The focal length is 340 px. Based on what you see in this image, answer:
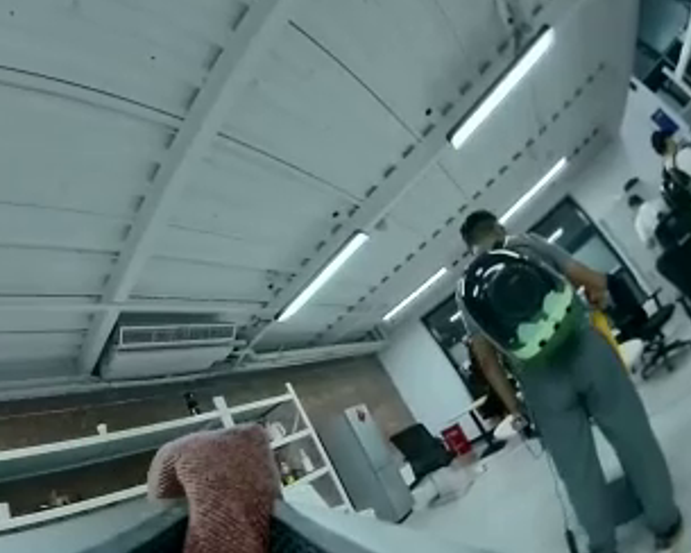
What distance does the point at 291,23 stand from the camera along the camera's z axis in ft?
5.632

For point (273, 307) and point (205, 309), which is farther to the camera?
point (273, 307)

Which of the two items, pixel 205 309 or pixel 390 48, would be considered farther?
pixel 205 309

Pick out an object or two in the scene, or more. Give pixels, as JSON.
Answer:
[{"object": "backpack", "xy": [515, 295]}]

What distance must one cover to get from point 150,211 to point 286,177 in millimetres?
1095

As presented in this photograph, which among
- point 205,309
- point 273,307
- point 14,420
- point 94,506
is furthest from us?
point 273,307

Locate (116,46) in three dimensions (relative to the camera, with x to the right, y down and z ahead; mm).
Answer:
(-944, -1127, 1221)

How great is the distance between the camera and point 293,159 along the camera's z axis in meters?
2.526

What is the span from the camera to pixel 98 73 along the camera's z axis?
1.248m

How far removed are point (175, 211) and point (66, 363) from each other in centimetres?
199.5

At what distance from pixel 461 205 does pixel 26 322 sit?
5.088m

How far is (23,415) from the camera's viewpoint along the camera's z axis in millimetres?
1822

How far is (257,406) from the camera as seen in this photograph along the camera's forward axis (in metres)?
3.283

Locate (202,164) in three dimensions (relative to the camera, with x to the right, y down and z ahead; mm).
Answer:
(-877, -756, 2063)

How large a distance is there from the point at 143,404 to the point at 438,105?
3955 millimetres

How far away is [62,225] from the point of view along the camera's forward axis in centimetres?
165.3

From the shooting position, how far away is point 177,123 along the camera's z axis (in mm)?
1714

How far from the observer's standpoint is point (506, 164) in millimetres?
4604
